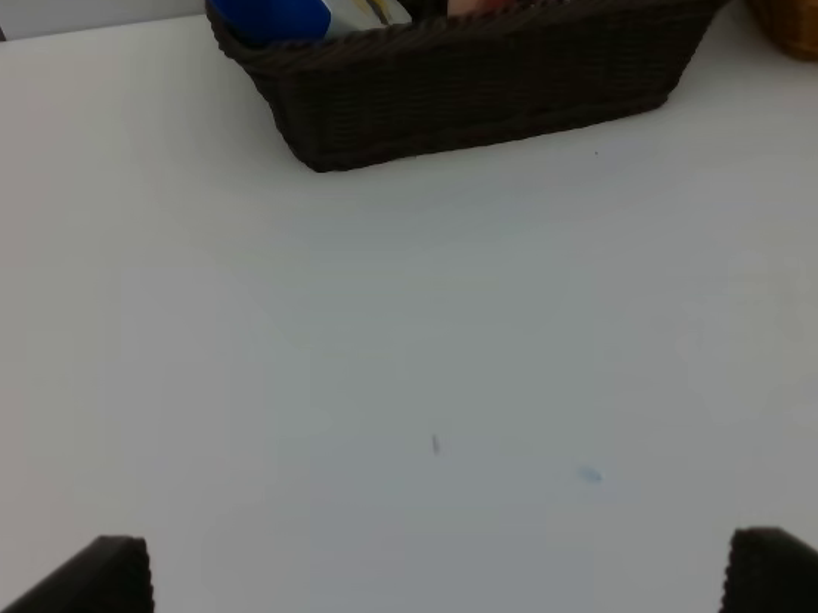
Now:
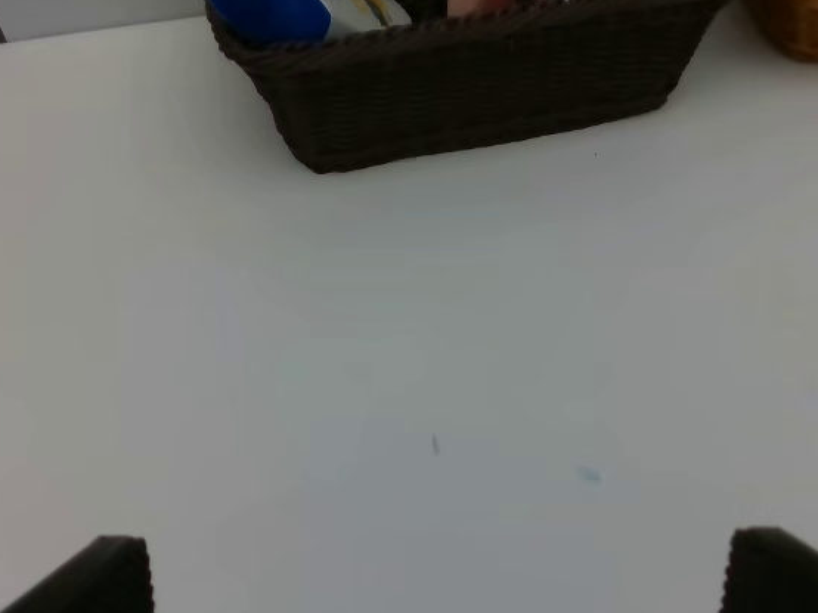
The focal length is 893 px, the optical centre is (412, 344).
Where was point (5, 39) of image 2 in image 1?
[4, 37]
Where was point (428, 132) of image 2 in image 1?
[429, 130]
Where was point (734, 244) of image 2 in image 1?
[735, 243]
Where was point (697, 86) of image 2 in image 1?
[698, 84]
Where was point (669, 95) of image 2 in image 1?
[670, 94]
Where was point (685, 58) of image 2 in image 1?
[686, 56]
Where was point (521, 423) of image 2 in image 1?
[522, 422]
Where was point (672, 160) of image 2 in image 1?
[673, 158]
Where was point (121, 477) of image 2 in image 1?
[121, 477]
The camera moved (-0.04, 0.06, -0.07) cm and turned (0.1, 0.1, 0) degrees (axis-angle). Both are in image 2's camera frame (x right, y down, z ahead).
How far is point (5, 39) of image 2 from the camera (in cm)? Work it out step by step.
Match in image 1: (4, 37)
Lens distortion: small
With the camera's turn undone = (4, 37) rotated by (-0.1, -0.1, 0) degrees = (2, 38)
Disparity in x = 2 - 5 = -3 px, too small to triangulate
Depth: about 61.0 cm
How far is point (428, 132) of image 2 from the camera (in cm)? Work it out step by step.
Match in image 1: (429, 130)
Lens distortion: small
With the camera's turn undone = (429, 130) rotated by (-0.1, -0.1, 0) degrees = (427, 132)
Disparity in x = 427 - 428 = -1 px, too small to triangulate
Depth: about 51.9 cm
